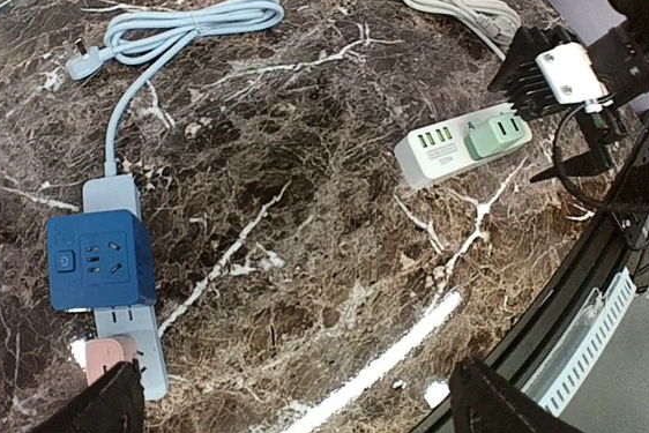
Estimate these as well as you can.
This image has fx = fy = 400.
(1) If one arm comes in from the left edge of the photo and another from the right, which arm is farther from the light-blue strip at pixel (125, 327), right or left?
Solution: right
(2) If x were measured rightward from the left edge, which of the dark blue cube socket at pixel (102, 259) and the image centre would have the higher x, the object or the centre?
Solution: the centre
